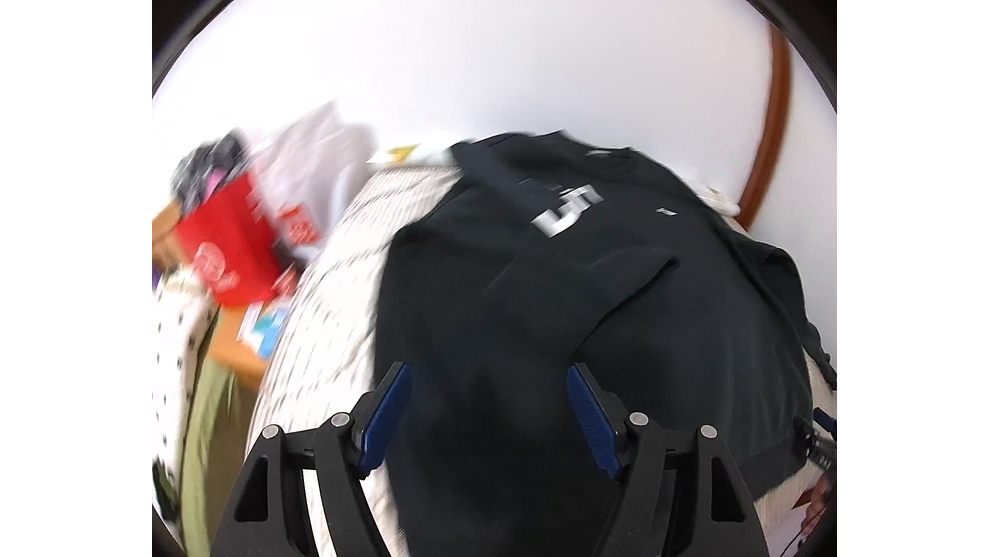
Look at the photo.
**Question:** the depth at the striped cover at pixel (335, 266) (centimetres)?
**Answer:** 27.0 cm

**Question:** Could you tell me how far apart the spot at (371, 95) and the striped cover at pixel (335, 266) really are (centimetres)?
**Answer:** 37.7 cm

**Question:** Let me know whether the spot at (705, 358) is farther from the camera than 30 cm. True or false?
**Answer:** False

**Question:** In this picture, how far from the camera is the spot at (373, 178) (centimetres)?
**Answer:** 43.1 cm

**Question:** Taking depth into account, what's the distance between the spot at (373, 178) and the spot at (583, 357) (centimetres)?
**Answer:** 46.3 cm

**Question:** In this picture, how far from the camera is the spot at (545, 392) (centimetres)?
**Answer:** 17.8 cm

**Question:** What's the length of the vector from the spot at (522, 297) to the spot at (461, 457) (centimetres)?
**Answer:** 14.3 cm

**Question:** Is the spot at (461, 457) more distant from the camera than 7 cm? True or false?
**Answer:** True

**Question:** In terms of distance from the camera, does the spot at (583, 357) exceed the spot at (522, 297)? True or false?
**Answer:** False

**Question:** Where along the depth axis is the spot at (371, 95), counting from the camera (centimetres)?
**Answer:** 37.1 cm

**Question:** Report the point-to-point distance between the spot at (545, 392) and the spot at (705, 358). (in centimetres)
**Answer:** 16.6 cm

